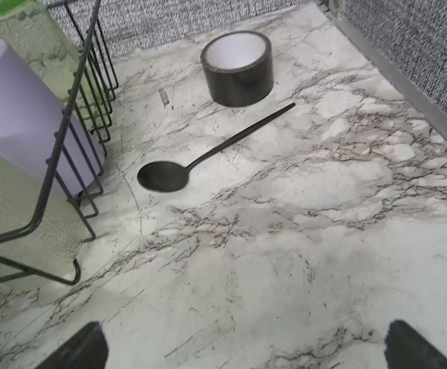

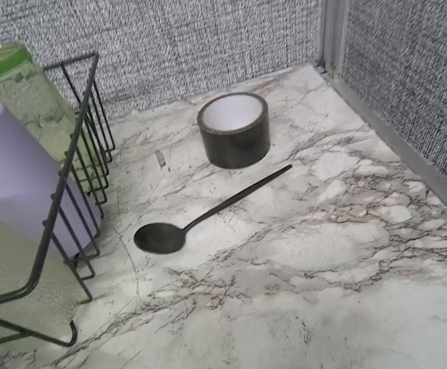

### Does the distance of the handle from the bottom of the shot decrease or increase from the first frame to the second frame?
decrease

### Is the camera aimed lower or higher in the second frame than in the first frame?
higher

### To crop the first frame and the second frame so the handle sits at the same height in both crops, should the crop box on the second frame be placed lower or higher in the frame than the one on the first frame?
lower

